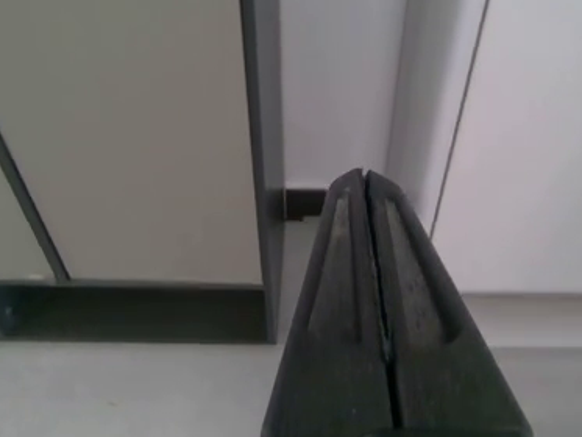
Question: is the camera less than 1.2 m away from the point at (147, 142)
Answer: yes

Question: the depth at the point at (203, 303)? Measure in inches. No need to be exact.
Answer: It's roughly 31 in from the lens.

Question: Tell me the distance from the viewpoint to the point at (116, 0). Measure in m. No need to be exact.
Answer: The camera is 0.43 m from the point at (116, 0).

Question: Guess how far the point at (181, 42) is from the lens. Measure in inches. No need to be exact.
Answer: Somewhere near 18 in.

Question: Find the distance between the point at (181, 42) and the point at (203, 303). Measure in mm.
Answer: Close to 449 mm.

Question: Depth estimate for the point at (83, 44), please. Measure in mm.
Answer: About 462 mm from the camera.

